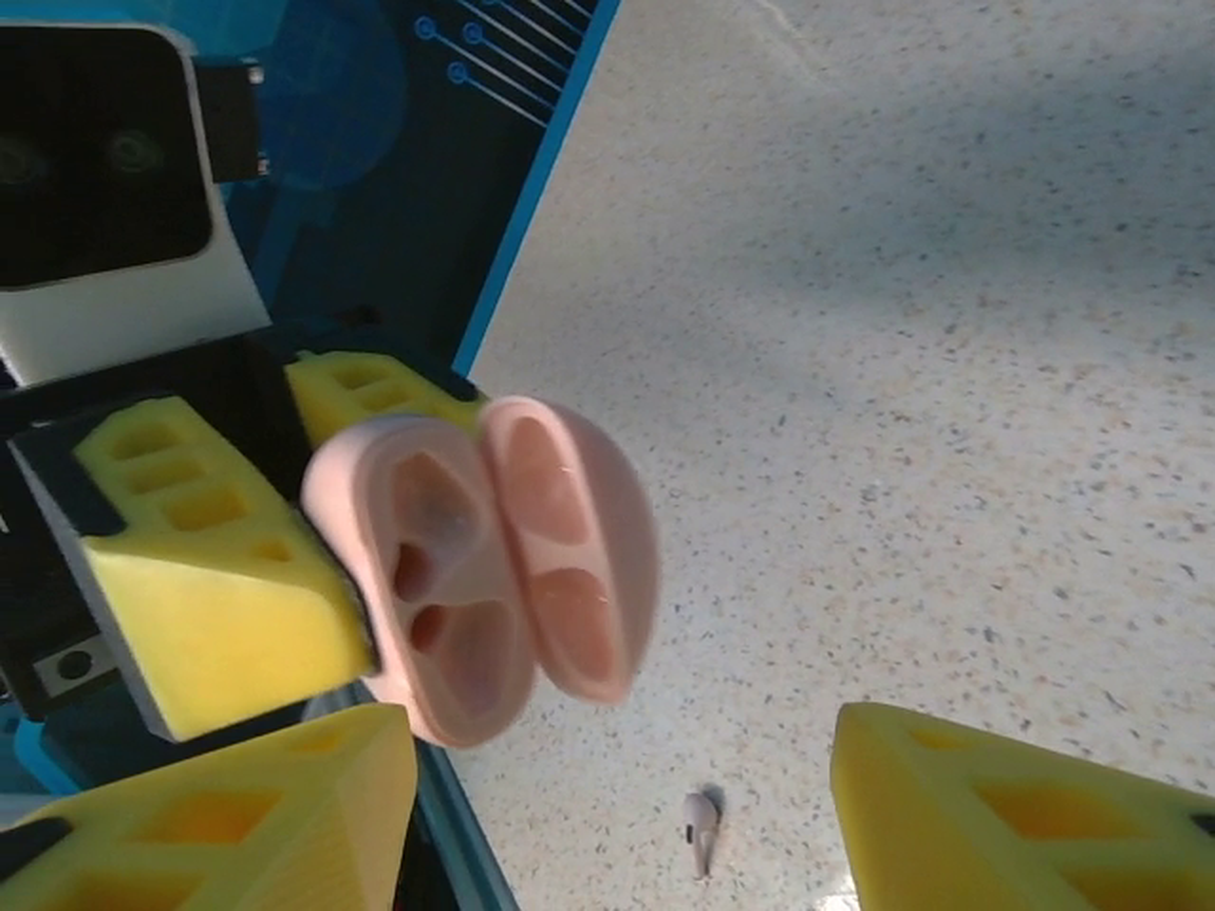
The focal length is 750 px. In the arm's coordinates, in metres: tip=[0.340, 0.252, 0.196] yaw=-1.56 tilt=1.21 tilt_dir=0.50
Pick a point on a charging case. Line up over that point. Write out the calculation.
Charging case: pixel (485, 558)
Where the gripper would land: (1168, 807)
Error right in the picture: about -0.014 m
Error up in the picture: about 0.025 m
Picture right, in the arm's axes = (cos(yaw), sin(yaw)) = (cos(-1.56), sin(-1.56)) = (0.011, -1.000)
Picture up, in the arm's axes = (-sin(yaw), cos(yaw)) = (1.000, 0.011)
Move = error right * picture right + error up * picture up = -0.014 * (0.011, -1.000) + 0.025 * (1.000, 0.011) = (0.025, 0.014) m
Target = tip + move = (0.340, 0.252) + (0.025, 0.014) = (0.365, 0.266) m
Distance to move = sqrt(0.025^2 + 0.014^2) = 0.029 m
Lined up already (within 0.02 m)? 0.029 >= 0.02, so no
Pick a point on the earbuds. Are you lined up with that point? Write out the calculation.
Earbuds: pixel (701, 826)
Where the gripper would land: (1168, 807)
Error right in the picture: about -0.166 m
Error up in the picture: about 0.004 m
Picture right, in the arm's axes = (cos(yaw), sin(yaw)) = (cos(-1.56), sin(-1.56)) = (0.011, -1.000)
Picture up, in the arm's axes = (-sin(yaw), cos(yaw)) = (1.000, 0.011)
Move = error right * picture right + error up * picture up = -0.166 * (0.011, -1.000) + 0.004 * (1.000, 0.011) = (0.002, 0.166) m
Target = tip + move = (0.340, 0.252) + (0.002, 0.166) = (0.342, 0.418) m
Distance to move = sqrt(0.002^2 + 0.166^2) = 0.166 m
Lined up (within 0.02 m)? 0.166 >= 0.02, so no
